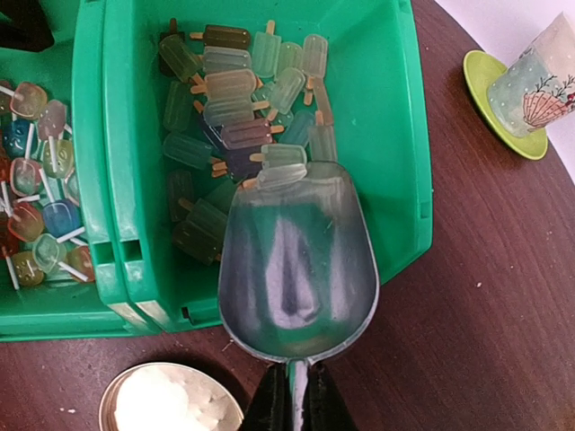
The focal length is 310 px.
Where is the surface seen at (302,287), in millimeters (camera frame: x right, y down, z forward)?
(4, 27, 109)

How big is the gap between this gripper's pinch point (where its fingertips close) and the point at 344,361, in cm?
9.6

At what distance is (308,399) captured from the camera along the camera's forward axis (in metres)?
0.072

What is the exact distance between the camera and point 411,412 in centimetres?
17.3

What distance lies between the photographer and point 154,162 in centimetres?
12.2

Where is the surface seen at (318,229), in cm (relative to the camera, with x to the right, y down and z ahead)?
(1.1, 0.6, 12.4)

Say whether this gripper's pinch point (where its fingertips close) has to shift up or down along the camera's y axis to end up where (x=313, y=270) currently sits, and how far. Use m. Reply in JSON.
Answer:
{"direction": "up", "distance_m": 0.033}

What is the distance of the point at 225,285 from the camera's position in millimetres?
105

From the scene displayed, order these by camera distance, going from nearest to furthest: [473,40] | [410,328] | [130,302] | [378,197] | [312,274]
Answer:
[130,302], [312,274], [378,197], [410,328], [473,40]

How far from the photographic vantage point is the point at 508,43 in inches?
12.36

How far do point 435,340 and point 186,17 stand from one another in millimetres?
267

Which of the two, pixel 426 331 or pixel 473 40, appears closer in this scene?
pixel 426 331

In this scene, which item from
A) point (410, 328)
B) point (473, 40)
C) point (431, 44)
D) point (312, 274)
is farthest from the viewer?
point (473, 40)

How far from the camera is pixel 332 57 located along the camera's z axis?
0.164 metres

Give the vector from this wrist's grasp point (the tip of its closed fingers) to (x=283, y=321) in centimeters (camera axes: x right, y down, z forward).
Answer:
(-0.5, -1.7, 0.8)

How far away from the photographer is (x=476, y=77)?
28.7 centimetres

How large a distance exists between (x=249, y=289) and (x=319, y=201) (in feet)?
0.165

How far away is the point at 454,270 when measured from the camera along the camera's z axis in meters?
0.213

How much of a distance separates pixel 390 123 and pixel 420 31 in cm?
27.1

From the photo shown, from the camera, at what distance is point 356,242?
0.387ft

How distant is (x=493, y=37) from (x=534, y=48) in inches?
6.34

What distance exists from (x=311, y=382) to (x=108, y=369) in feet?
0.444

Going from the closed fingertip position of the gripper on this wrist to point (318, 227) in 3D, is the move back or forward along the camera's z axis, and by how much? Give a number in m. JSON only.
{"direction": "forward", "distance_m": 0.033}

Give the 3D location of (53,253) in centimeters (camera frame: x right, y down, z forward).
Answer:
(-13.3, 2.2, 13.3)

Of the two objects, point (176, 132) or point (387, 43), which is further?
point (176, 132)

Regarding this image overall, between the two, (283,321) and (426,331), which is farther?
(426,331)

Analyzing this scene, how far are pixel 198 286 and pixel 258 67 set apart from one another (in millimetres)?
124
